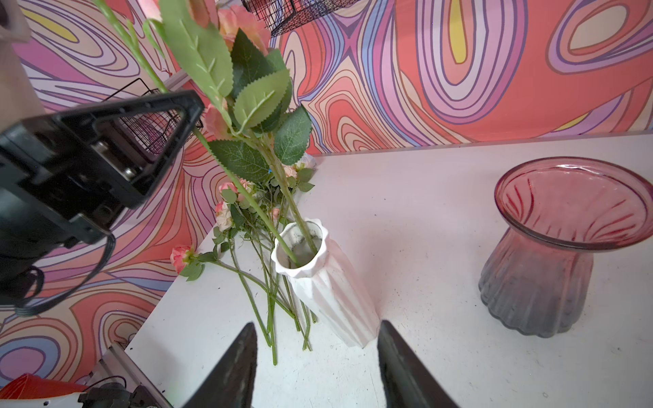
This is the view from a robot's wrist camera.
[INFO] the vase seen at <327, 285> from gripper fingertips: 16.6 centimeters
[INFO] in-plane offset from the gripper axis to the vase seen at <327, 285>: right 1.9 centimeters, down 10.4 centimeters
